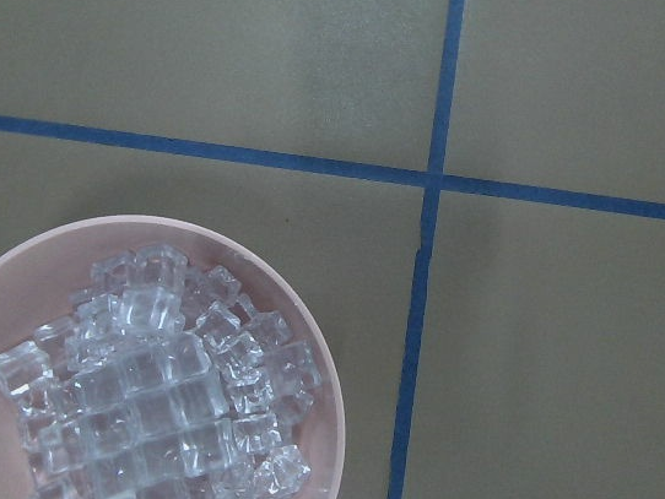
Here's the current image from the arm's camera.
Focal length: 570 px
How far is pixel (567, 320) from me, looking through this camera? 36.0 centimetres
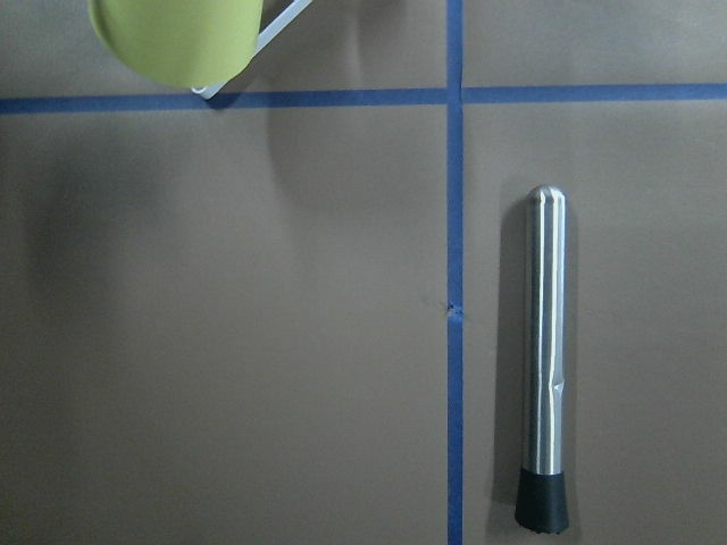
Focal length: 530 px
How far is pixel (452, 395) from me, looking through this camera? 33.7 centimetres
